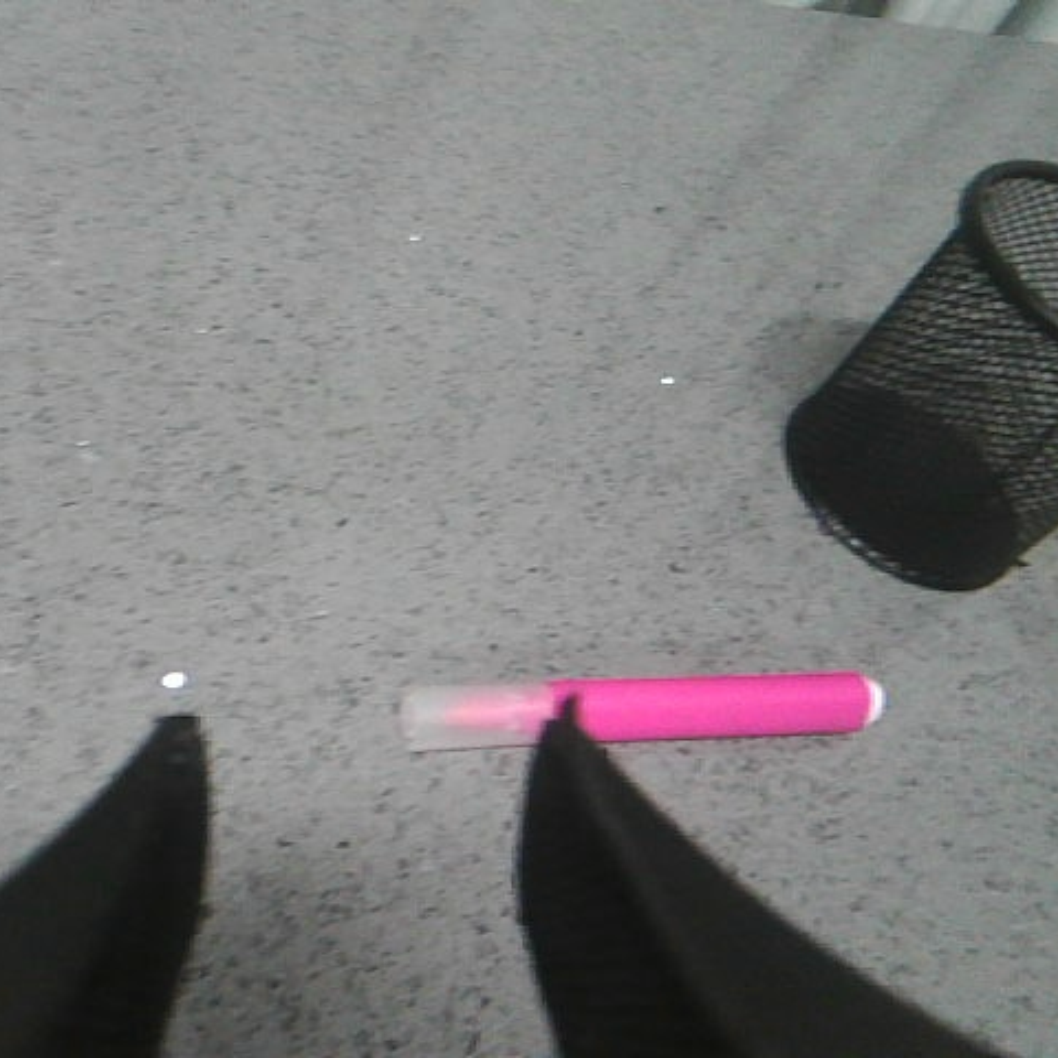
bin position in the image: (955, 397)
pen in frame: yes
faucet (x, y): can't see any faucet
